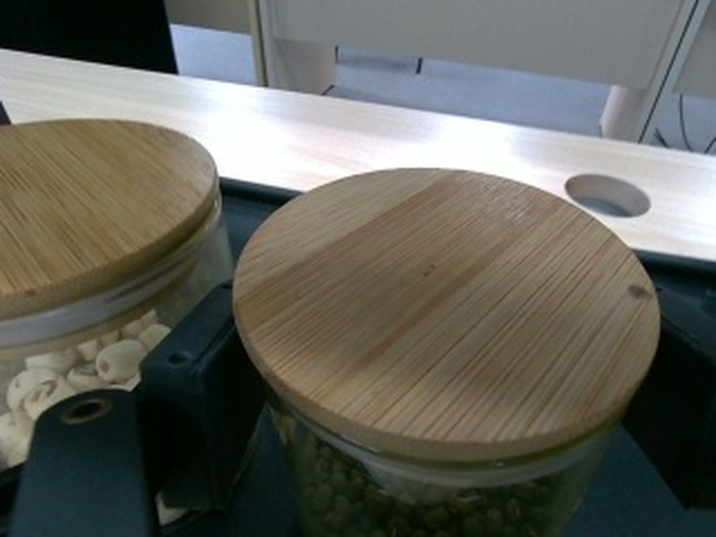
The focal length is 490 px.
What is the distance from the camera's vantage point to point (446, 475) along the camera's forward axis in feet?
0.203

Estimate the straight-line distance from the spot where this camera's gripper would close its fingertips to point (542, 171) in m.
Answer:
0.297

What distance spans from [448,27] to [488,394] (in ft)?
5.459

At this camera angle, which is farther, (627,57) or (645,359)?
(627,57)

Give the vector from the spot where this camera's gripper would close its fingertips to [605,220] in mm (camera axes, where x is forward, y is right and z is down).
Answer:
(198, 147, -38)

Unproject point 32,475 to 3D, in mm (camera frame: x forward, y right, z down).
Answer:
(55, -35, 23)

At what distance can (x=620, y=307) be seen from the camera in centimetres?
7.4

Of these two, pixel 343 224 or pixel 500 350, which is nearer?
pixel 500 350

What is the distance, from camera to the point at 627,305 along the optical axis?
0.075 metres

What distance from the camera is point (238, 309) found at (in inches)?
2.98

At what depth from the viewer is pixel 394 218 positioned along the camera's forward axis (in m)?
0.095

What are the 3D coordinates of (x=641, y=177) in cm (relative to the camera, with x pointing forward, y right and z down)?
(36.0, 21.9, -7.0)

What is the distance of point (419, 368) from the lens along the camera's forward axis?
0.066 meters

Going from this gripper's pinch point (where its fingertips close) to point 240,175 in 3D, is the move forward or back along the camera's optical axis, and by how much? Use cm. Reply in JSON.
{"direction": "forward", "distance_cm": 23.4}

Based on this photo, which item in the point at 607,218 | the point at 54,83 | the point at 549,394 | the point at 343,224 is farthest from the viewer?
the point at 54,83

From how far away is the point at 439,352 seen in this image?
0.223 feet

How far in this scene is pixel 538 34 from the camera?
145.5 cm

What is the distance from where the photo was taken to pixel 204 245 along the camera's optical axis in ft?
0.411

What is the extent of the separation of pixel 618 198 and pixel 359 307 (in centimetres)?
32.5

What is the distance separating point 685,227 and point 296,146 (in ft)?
0.929

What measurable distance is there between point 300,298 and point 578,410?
0.043 m

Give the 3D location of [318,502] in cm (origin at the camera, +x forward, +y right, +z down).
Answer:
(7.7, -0.6, 3.7)

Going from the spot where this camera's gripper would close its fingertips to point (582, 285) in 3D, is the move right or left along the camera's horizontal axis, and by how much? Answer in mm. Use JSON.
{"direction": "right", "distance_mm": 21}

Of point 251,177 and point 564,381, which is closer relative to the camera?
point 564,381

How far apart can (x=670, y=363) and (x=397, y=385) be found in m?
0.047

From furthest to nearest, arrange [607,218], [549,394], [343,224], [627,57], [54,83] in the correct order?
[627,57] → [54,83] → [607,218] → [343,224] → [549,394]
